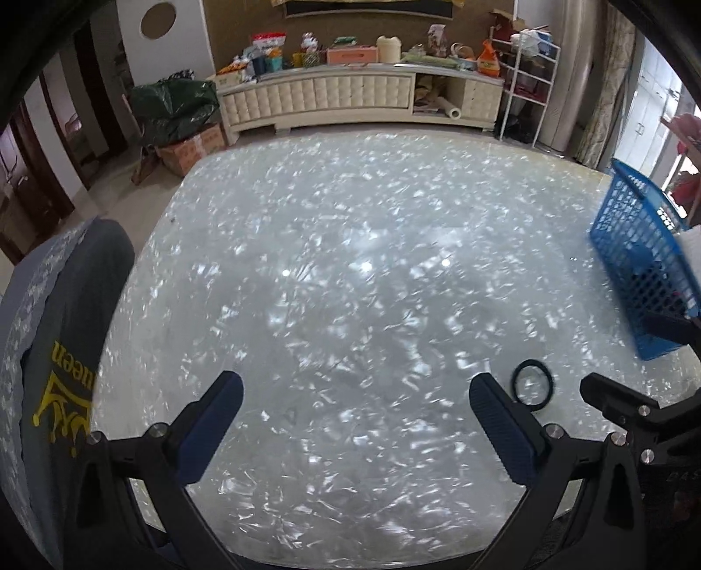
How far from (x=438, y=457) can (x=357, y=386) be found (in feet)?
0.275

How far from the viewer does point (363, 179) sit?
34.2 centimetres

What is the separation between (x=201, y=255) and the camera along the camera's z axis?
0.279 meters

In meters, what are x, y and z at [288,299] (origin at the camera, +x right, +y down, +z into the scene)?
(-0.060, 0.006, 0.243)

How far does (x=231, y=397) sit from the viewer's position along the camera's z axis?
9.4 cm

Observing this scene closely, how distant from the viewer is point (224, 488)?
150mm

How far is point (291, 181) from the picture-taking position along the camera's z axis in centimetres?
34.7

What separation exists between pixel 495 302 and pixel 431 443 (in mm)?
143

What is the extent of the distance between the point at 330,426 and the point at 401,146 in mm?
418

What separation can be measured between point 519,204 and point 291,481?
0.418 meters

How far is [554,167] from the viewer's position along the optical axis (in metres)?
0.396

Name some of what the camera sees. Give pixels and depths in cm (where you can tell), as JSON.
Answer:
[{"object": "long cream cabinet", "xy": [351, 94], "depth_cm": 119.5}, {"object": "dark grey garment", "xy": [66, 351]}, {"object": "basket", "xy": [635, 246]}, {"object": "ring", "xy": [533, 385]}, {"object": "white wire rack", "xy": [526, 83]}, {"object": "paler grey patterned cloth", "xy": [31, 303]}]

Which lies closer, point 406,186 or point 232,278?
point 232,278

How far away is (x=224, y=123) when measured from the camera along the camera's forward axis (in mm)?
1223

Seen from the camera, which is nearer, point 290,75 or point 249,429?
point 249,429

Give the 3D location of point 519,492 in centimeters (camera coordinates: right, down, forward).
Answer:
(13.0, 15.7, 13.6)

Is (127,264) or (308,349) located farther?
(127,264)

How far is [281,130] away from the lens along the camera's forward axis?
1.342 m
